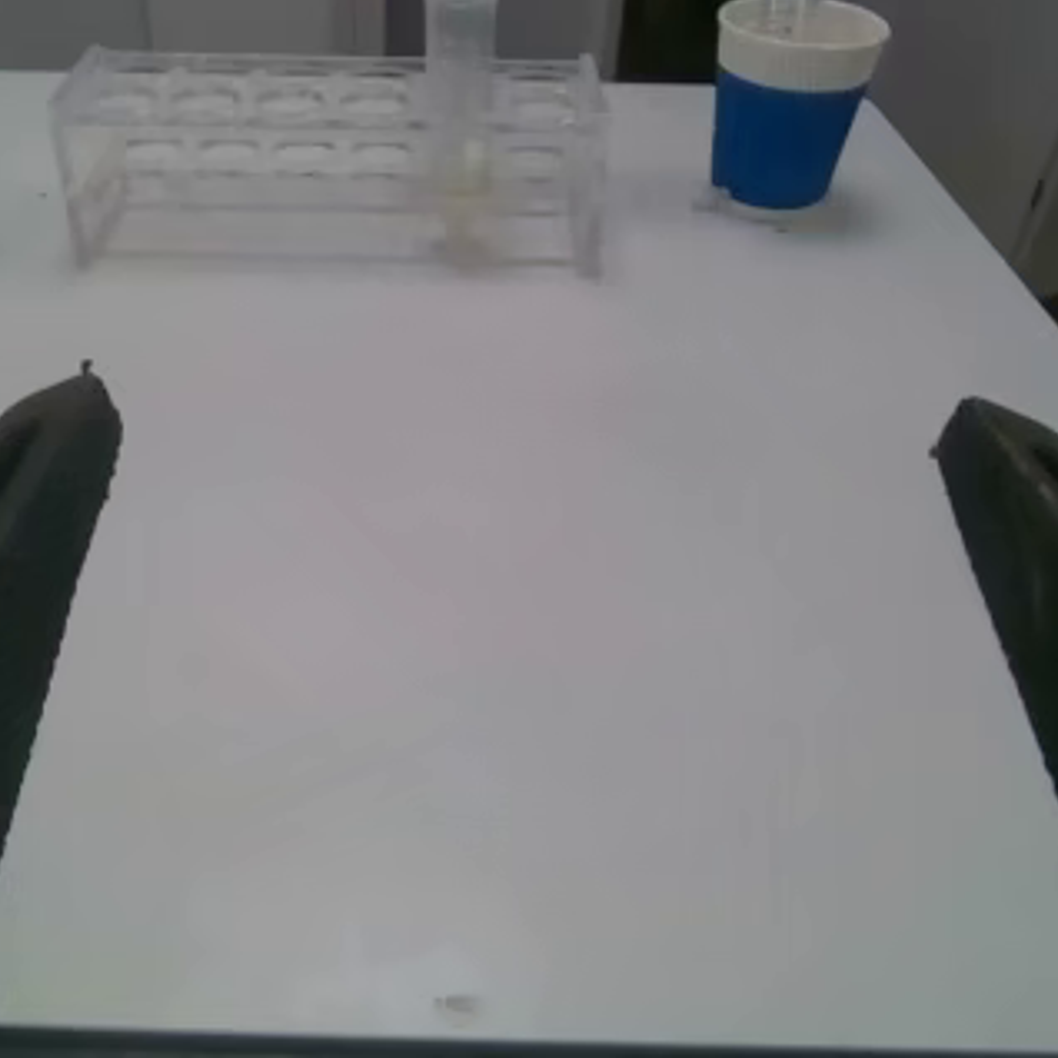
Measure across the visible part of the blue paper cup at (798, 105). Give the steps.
Real size ~ 6.4 cm
Endpoints: (715, 101), (855, 109)
Size in pixels = sqrt((855 - 715)**2 + (109 - 101)**2) = 140 px
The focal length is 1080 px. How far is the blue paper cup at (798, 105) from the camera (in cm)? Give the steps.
Distance from the camera = focal length * real size / size in pixels = 1080 * 6.4 / 140 = 49.4 cm
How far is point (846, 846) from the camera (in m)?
0.273
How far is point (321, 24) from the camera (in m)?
1.122
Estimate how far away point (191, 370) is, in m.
0.428
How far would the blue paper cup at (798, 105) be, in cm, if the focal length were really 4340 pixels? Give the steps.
Distance from the camera = focal length * real size / size in pixels = 4340 * 6.4 / 140 = 198.4 cm
